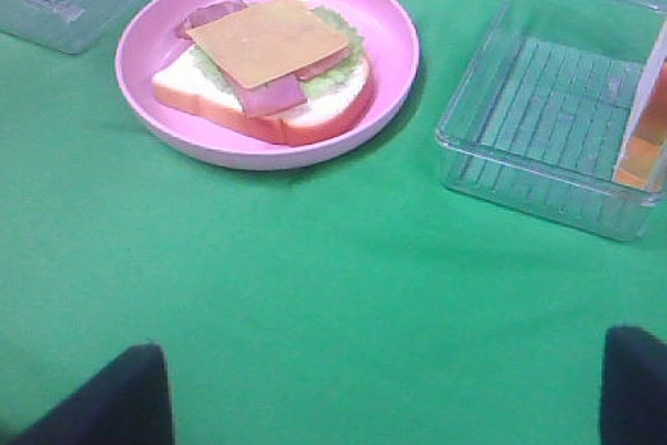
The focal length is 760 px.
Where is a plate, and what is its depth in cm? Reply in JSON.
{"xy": [149, 46], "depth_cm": 53.9}
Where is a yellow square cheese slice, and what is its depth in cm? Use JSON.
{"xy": [271, 38], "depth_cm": 52.1}
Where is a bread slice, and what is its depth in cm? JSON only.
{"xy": [194, 87], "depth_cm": 50.2}
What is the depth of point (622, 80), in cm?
54.9
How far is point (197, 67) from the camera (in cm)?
51.0
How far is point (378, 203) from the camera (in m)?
0.467
